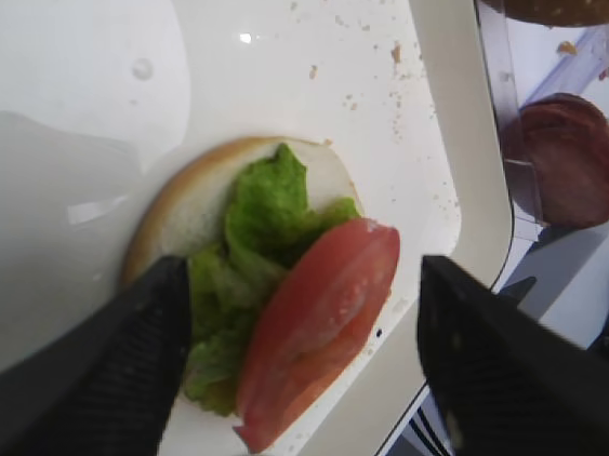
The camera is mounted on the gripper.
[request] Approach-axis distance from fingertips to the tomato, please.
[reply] 0.6 in.
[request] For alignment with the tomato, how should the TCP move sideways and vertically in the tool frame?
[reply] Right by 0.1 in; down by 0.8 in.
